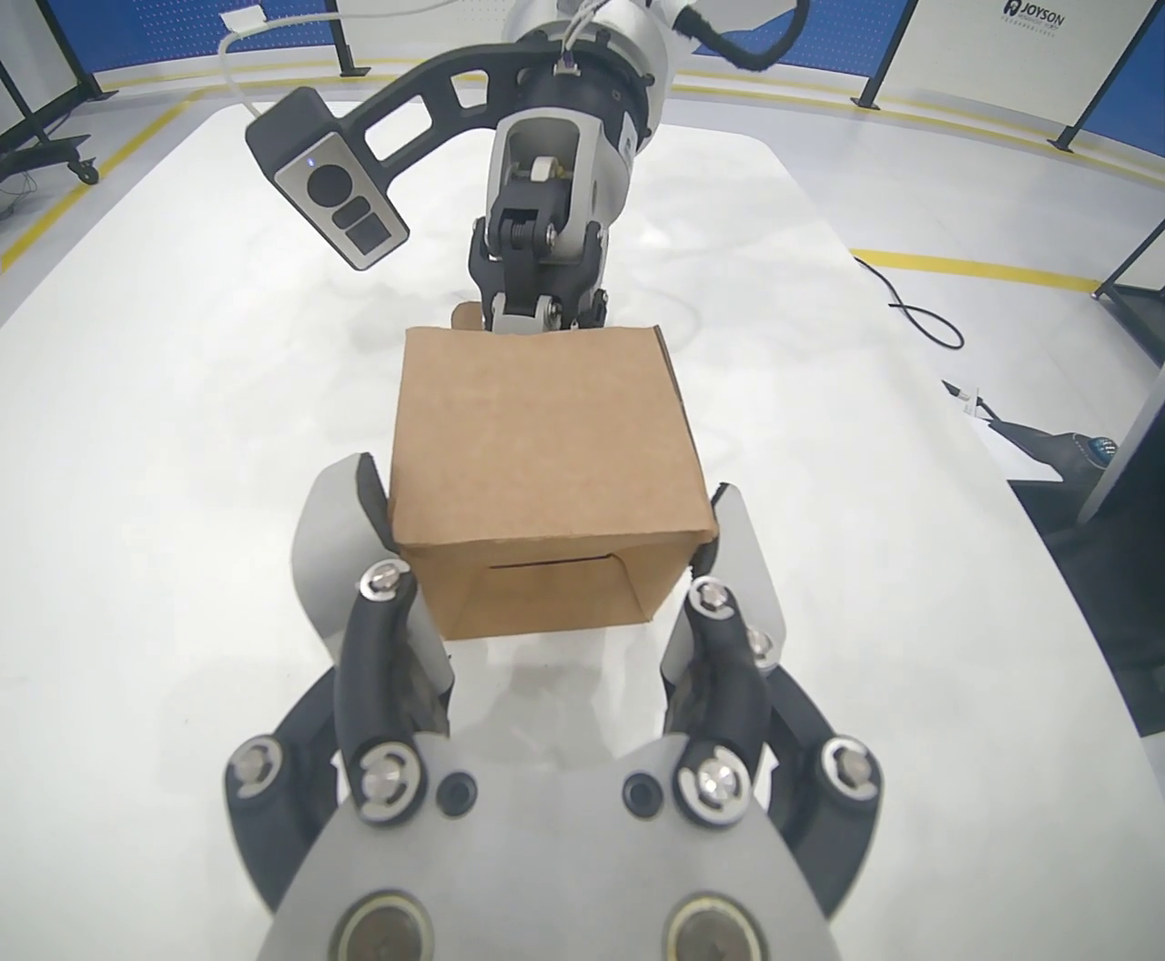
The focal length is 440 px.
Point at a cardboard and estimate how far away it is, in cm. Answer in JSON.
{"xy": [548, 495], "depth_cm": 10.3}
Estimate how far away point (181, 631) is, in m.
0.155
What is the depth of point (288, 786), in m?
0.064
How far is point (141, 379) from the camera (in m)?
0.218
